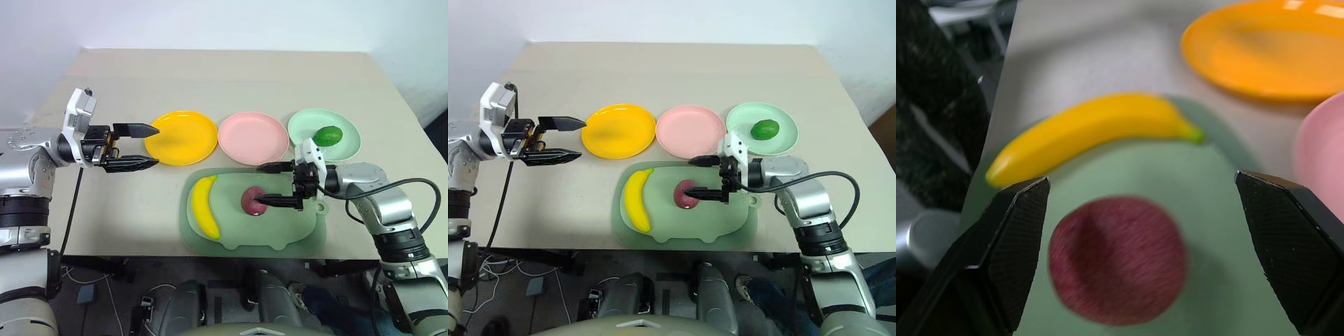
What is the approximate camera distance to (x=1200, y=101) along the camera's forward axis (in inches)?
9.88

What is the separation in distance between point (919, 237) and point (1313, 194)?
40.4 centimetres

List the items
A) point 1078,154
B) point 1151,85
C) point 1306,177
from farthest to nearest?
point 1151,85
point 1078,154
point 1306,177

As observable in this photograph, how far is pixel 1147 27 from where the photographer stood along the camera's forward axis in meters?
0.371

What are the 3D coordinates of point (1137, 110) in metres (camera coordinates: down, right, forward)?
(-0.042, 0.015, 0.204)

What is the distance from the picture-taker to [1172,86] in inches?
10.76

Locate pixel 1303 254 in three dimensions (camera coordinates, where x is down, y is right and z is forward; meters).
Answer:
(0.020, 0.044, 0.065)

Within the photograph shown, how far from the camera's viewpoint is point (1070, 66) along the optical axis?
33.8 cm

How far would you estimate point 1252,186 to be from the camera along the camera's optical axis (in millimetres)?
90

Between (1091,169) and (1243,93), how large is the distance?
143mm

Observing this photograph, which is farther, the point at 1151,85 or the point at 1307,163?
the point at 1151,85

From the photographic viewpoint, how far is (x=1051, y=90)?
0.309m

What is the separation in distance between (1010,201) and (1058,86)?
26.4 centimetres

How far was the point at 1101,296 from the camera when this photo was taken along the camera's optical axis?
106 mm

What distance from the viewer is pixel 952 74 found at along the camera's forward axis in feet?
2.182

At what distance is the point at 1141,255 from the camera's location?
4.38 inches

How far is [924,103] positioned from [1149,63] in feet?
1.990

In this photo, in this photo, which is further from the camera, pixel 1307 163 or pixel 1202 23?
pixel 1202 23

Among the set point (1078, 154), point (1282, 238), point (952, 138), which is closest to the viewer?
point (1282, 238)

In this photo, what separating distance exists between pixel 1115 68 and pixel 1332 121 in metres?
0.212

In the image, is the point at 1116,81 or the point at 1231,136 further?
the point at 1116,81

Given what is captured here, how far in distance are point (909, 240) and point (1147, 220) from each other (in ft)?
1.113

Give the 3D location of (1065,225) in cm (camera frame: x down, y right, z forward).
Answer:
(2.6, -2.2, 12.1)
